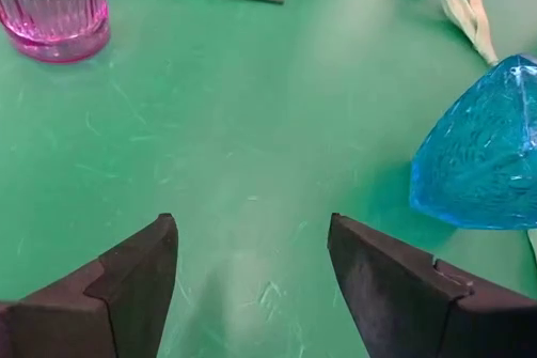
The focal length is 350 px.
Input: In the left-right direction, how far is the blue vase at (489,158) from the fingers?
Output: 4.6 inches right.
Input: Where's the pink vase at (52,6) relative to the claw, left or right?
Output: Left.
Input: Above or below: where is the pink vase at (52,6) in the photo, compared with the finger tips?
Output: Above.
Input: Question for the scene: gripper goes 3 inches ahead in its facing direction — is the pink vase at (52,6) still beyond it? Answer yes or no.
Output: Yes.
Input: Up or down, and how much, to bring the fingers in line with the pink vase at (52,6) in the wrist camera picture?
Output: 3.0 inches up.
